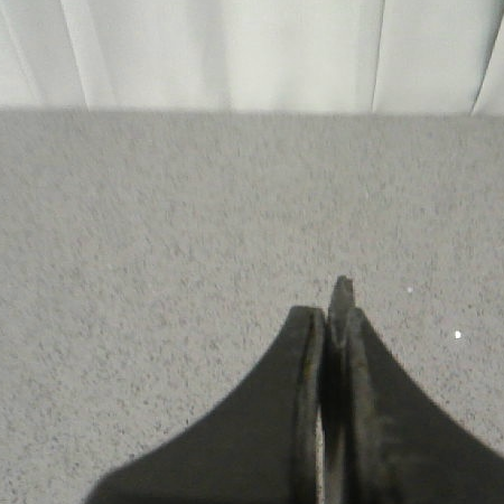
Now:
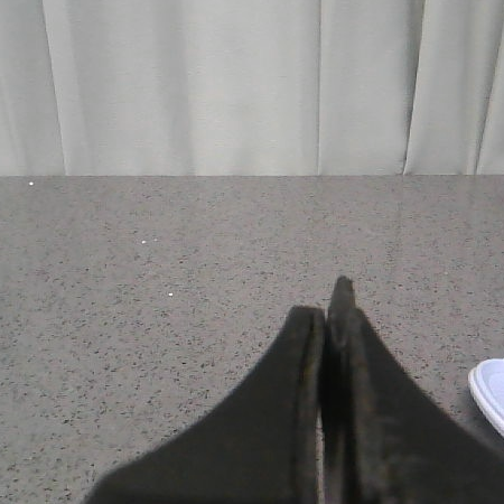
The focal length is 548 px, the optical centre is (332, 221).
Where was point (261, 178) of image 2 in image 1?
[307, 116]
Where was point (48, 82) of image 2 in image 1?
[54, 1]
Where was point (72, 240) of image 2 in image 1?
[103, 216]
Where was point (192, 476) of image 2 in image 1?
on the gripper
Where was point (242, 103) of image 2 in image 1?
[287, 28]
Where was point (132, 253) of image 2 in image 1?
[172, 240]
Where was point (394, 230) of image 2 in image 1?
[463, 208]
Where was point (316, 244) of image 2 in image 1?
[375, 231]
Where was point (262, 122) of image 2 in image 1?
[311, 51]
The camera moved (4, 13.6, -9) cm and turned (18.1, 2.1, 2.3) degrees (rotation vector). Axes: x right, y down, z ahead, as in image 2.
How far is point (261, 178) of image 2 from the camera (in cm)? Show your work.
Match in image 1: (307, 116)
Lens distortion: small
Without the rotation = (307, 116) rotated by (-18.1, -2.1, -2.3) degrees = (286, 292)
Shift in y = 292 - 178 = 114 px
Pixels from centre = 292 - 221 = 71 px
Depth = (focal length * move down - pixels from centre * move ahead) / shift = (548 * 13.6 - 71 * (-9)) / 114 = (7452.8 - (-639)) / 114 = 8091.8 / 114 = 71.0 cm
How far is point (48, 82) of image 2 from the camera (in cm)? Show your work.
Match in image 1: (54, 1)
Lens distortion: small
Without the rotation = (54, 1) rotated by (-18.1, -2.1, -2.3) degrees = (43, 193)
Shift in y = 193 - 82 = 111 px
Pixels from centre = 193 - 221 = -28 px
Depth = (focal length * move down - pixels from centre * move ahead) / shift = (548 * 13.6 - (-28) * (-9)) / 111 = (7452.8 - 252) / 111 = 7200.8 / 111 = 64.9 cm
